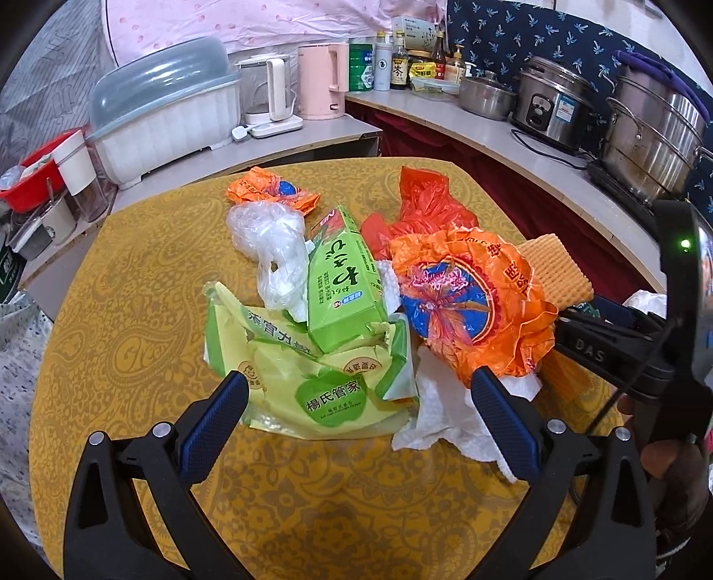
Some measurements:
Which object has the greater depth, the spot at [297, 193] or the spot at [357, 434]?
That would be the spot at [297, 193].
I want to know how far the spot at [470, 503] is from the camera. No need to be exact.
The depth is 134 millimeters.
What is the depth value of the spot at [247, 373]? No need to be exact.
148 millimeters or so.
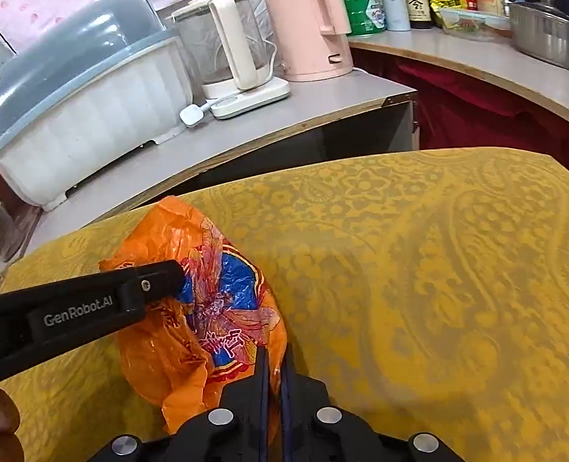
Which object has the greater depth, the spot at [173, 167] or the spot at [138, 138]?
That would be the spot at [138, 138].
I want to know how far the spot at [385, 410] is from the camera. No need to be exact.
The depth is 110 millimeters.
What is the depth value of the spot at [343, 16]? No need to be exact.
448 millimeters or so.
